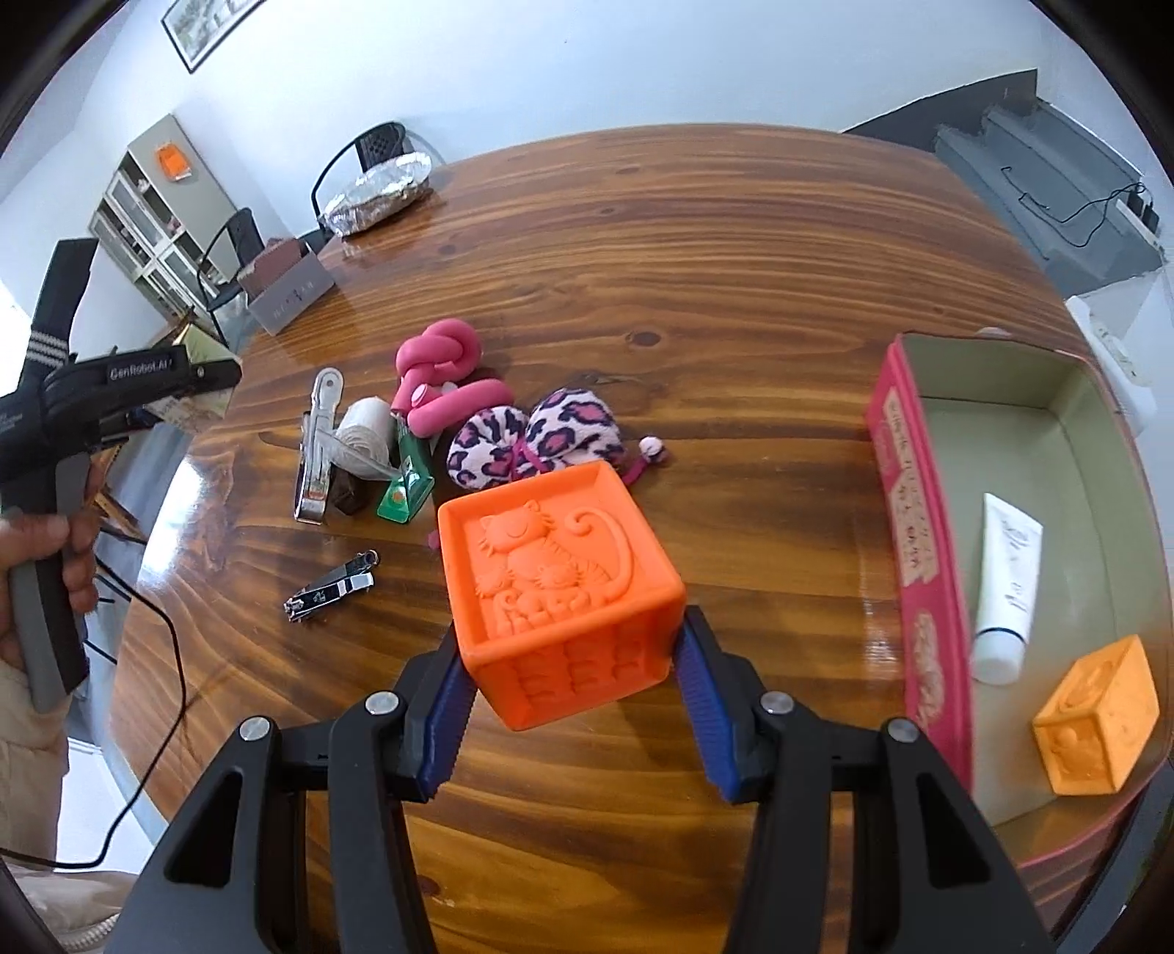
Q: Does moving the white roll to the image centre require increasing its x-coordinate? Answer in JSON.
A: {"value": "yes"}
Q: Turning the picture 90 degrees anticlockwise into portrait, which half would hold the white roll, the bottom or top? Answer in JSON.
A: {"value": "bottom"}
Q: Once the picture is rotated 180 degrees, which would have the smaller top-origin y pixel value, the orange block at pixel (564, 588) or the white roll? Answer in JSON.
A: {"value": "the orange block"}
